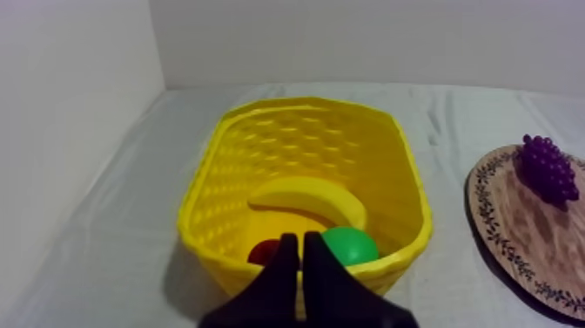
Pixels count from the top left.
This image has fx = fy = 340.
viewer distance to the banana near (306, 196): 15.2 in
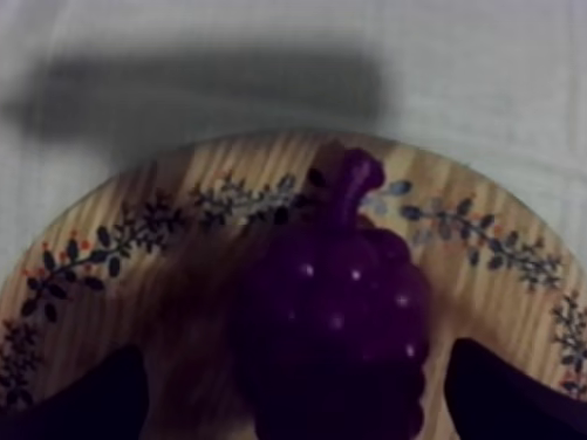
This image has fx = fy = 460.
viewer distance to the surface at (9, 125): 6.8 in
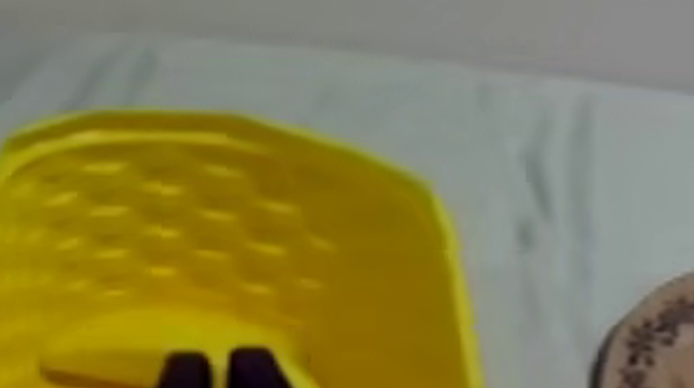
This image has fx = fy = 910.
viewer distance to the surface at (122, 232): 16.3 in
